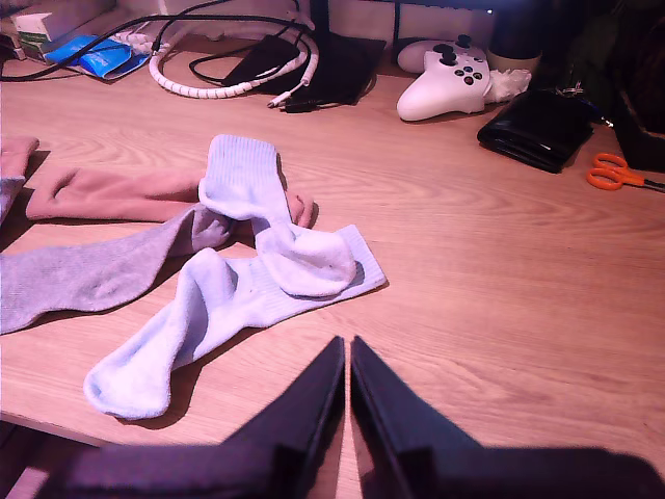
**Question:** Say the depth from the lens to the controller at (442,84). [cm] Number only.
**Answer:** 52.3

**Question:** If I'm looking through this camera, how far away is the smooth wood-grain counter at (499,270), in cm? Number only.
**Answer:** 38.2

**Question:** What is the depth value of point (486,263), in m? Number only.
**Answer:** 0.388

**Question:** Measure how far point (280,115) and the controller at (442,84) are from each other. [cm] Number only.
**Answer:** 19.0

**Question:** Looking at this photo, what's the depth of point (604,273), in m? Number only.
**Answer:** 0.377

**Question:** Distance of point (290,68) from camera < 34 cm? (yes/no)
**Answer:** no

